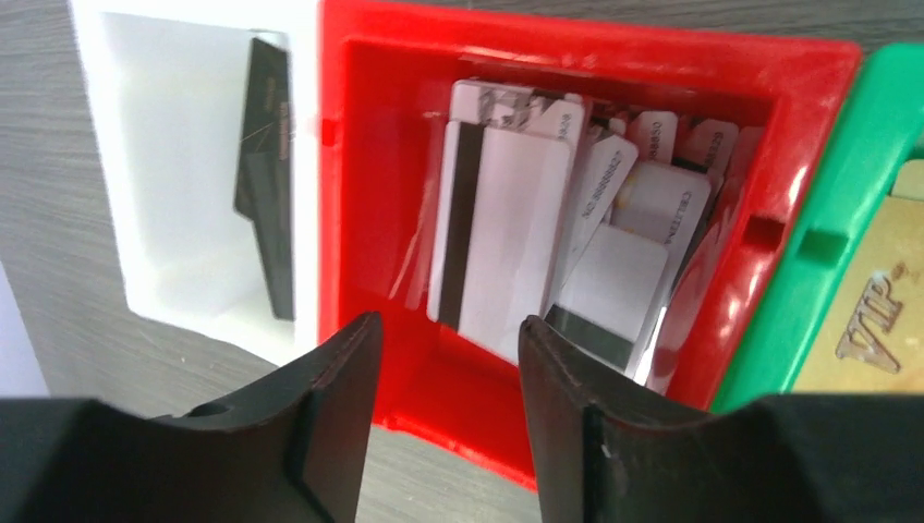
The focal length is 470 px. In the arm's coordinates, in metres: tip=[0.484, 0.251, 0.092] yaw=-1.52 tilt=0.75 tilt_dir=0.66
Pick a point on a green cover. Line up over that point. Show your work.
Green cover: pixel (880, 122)
Spot straight below the gripper: (497, 288)
Offset right in the picture ≈ 0.092 m
Offset up in the picture ≈ 0.060 m
Picture right, in the arm's axes = (cos(yaw), sin(yaw)) = (cos(-1.52), sin(-1.52)) = (0.051, -0.999)
Picture up, in the arm's axes = (-sin(yaw), cos(yaw)) = (0.999, 0.051)
Move = offset right · picture right + offset up · picture up = 0.092 · (0.051, -0.999) + 0.060 · (0.999, 0.051) = (0.065, -0.089) m
New position = tip + move = (0.484, 0.251) + (0.065, -0.089) = (0.549, 0.162) m
Distance to move = √(0.065² + (-0.089)²) = 0.110 m
Lined up before moving (within 0.02 m)? 0.110 ≥ 0.02, so no
